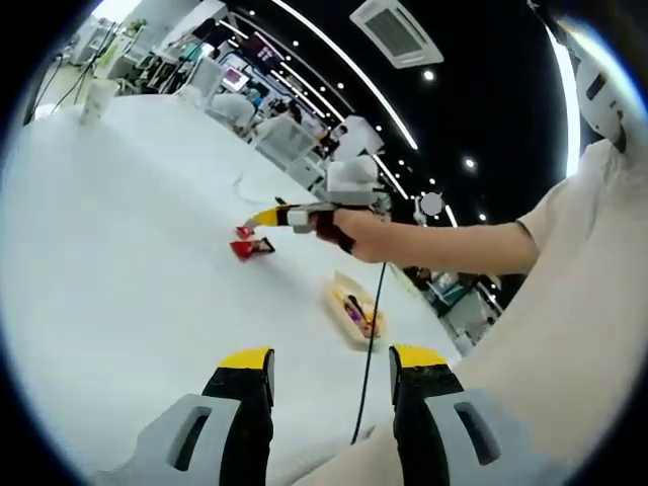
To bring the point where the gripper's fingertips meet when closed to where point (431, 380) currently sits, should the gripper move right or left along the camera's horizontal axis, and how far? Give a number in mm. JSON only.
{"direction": "right", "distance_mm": 44}

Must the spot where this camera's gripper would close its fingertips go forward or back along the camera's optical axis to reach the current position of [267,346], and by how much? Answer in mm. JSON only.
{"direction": "forward", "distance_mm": 119}

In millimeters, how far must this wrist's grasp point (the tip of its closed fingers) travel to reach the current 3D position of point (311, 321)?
244

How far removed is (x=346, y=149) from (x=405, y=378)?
5.204m

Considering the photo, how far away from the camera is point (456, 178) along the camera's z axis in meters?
3.817

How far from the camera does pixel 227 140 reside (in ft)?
2.398

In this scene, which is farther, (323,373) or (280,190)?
(280,190)

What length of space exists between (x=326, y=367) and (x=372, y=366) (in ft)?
0.473

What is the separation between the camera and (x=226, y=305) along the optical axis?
0.787ft

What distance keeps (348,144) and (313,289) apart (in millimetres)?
5078

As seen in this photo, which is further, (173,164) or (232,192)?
(232,192)

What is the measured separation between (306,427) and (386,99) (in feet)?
14.242

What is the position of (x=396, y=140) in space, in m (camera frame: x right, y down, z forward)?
(1.694, -2.685, 4.683)

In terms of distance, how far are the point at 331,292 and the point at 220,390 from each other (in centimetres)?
38.0

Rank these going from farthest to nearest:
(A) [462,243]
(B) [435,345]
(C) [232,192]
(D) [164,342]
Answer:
(B) [435,345] → (C) [232,192] → (A) [462,243] → (D) [164,342]

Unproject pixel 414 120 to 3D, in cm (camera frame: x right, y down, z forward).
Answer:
(169.2, -249.2, 343.6)

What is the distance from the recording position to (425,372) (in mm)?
74

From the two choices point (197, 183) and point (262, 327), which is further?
point (197, 183)

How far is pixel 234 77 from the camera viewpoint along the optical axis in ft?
6.059

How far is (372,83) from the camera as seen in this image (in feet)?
9.675

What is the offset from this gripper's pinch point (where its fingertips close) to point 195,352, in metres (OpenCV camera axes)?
(-0.127, 0.052, 0.038)

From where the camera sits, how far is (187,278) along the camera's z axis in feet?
0.710

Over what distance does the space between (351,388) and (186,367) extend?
253 mm

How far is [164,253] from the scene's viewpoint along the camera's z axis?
0.208 metres

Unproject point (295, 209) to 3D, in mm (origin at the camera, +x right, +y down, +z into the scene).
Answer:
(-49, -58, 312)

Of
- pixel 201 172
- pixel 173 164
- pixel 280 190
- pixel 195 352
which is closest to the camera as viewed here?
pixel 195 352

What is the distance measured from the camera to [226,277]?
0.897ft
